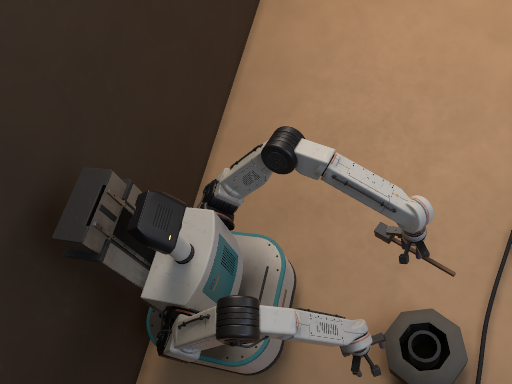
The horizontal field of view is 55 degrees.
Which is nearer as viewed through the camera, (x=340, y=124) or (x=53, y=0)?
(x=53, y=0)

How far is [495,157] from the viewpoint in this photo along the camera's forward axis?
2.050 m

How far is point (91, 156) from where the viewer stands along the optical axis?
5.456 feet

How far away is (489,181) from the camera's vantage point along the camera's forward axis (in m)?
2.008

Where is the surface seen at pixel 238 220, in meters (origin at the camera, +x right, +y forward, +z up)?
(-0.080, 2.258, -0.131)

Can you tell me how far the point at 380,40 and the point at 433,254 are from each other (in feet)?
3.912

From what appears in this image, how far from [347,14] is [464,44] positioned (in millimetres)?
652

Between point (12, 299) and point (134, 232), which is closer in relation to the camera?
point (134, 232)

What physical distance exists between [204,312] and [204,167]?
1.294 meters

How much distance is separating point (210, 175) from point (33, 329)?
3.799 ft

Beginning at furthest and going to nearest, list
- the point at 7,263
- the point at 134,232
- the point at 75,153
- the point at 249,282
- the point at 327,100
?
the point at 327,100, the point at 249,282, the point at 75,153, the point at 7,263, the point at 134,232

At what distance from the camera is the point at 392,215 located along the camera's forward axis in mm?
1311

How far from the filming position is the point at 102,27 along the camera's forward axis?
1664 mm

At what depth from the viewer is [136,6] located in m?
1.830

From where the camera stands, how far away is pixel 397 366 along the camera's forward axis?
165.8cm

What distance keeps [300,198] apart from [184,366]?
2.853 feet

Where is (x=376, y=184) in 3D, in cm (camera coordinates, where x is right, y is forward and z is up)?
(32.1, 130.6, 2.0)

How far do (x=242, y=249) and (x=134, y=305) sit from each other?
1.646 ft

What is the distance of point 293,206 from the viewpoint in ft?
7.255

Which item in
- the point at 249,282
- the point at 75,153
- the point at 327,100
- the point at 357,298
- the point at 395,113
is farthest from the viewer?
the point at 327,100

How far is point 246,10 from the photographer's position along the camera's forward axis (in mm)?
2775

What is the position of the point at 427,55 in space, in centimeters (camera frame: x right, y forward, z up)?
(83.9, 240.2, 66.8)
